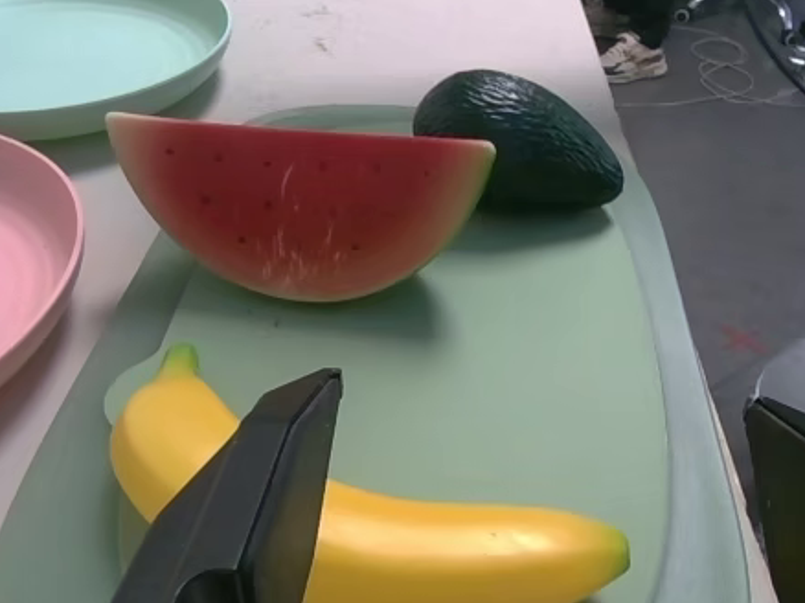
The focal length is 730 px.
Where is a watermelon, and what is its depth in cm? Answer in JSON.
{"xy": [293, 212], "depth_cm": 25.8}
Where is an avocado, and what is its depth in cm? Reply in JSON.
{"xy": [554, 164], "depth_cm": 32.1}
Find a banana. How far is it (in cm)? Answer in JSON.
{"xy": [399, 565], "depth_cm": 18.6}
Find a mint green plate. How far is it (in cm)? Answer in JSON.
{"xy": [19, 46], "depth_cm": 40.7}
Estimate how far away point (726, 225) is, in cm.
153.4
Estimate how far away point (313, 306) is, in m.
0.290
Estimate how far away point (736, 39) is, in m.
2.205
